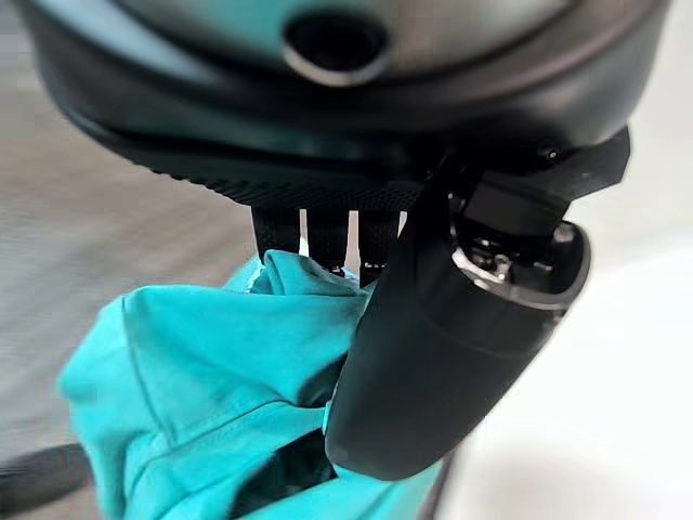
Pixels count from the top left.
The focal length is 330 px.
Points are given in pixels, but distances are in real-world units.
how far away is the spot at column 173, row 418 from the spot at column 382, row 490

0.076 m

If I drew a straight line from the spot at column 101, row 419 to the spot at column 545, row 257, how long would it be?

0.149 m

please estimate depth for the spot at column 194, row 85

0.053 m

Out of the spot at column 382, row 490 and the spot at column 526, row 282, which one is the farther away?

the spot at column 382, row 490

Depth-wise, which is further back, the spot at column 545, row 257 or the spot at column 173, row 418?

the spot at column 173, row 418

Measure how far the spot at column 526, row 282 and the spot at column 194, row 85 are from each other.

0.067 m

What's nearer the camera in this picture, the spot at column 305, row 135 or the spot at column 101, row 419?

the spot at column 305, row 135

